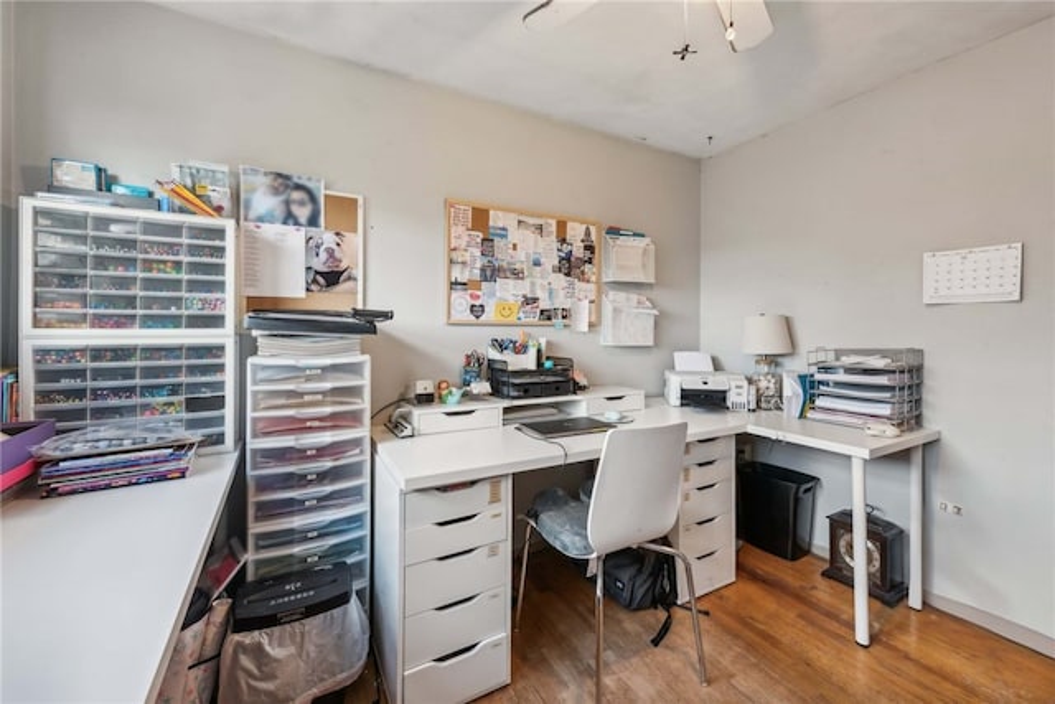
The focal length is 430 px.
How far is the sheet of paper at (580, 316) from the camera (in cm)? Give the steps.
Edge pixels: (581, 299), (580, 332)
True size ~ 19.7 cm
Apparent size = sqrt((581 - 580)**2 + (332 - 299)**2) = 33 px
Distance = focal length * true size / apparent size = 430 * 19.7 / 33 = 256.7 cm
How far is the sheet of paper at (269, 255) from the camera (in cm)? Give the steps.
Edge pixels: (273, 224), (273, 297)
True size ~ 30.8 cm
Apparent size = 297 - 224 = 73 px
Distance = focal length * true size / apparent size = 430 * 30.8 / 73 = 181.4 cm
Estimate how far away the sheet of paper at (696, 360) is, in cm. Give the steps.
Edge pixels: (673, 361), (713, 361)
True size ~ 26.3 cm
Apparent size = 713 - 673 = 40 px
Distance = focal length * true size / apparent size = 430 * 26.3 / 40 = 282.7 cm
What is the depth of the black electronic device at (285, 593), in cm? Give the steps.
Edge pixels: (231, 610), (353, 584)
True size ~ 39.9 cm
Apparent size = sqrt((353 - 231)**2 + (610 - 584)**2) = 125 px
Distance = focal length * true size / apparent size = 430 * 39.9 / 125 = 137.3 cm
